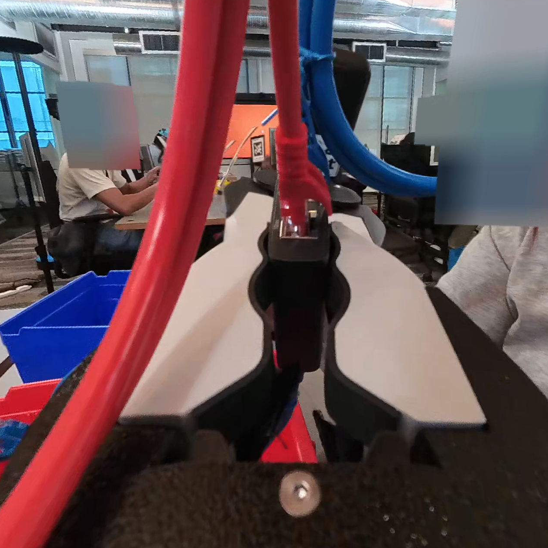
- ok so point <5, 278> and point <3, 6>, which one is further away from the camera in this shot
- Point <3, 6>
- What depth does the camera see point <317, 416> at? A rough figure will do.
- 40 cm
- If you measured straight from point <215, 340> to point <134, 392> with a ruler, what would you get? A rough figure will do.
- 2 cm
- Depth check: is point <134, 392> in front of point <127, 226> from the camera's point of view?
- Yes
